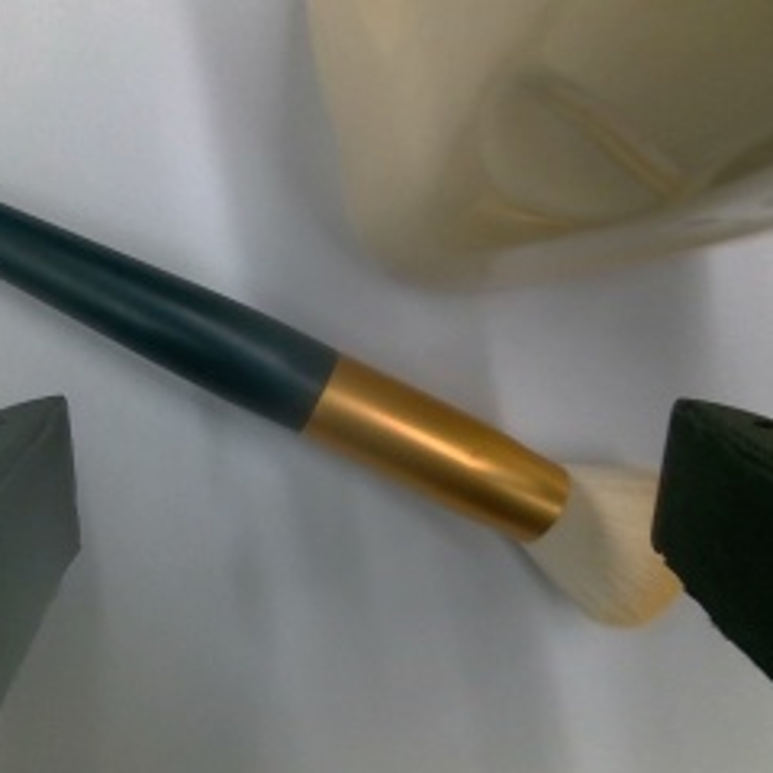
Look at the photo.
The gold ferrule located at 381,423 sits 12.1 centimeters from the camera.
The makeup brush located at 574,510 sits 12.0 centimeters from the camera.
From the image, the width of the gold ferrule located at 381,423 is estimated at 1.5 centimeters.
